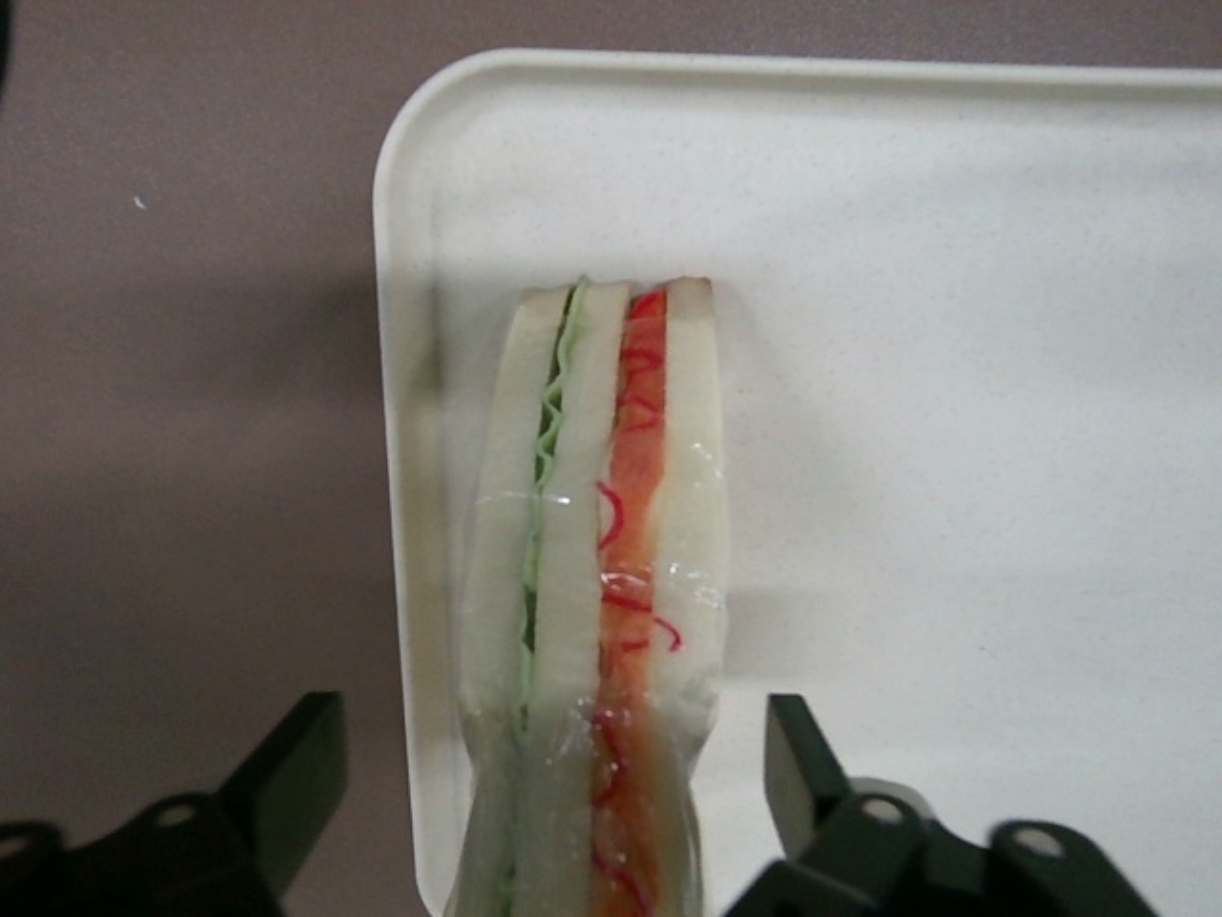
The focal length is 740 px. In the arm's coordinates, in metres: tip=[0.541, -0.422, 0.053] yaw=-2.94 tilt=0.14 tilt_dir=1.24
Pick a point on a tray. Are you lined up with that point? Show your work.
Tray: at (955, 383)
Spot straight below the gripper: (561, 705)
Error right in the image ≈ 0.096 m
Error up in the image ≈ 0.063 m
Image right, in the arm's axes = (cos(yaw), sin(yaw)) = (cos(-2.94), sin(-2.94)) = (-0.980, -0.200)
Image up, in the arm's axes = (-sin(yaw), cos(yaw)) = (0.200, -0.980)
Move = error right × image right + error up × image up = 0.096 × (-0.980, -0.200) + 0.063 × (0.200, -0.980) = (-0.081, -0.081) m
Target = tip + move = (0.541, -0.422) + (-0.081, -0.081) = (0.460, -0.503) m
Distance to move = √((-0.081)² + (-0.081)²) = 0.115 m
Lined up (within 0.02 m)? 0.115 ≥ 0.02, so no
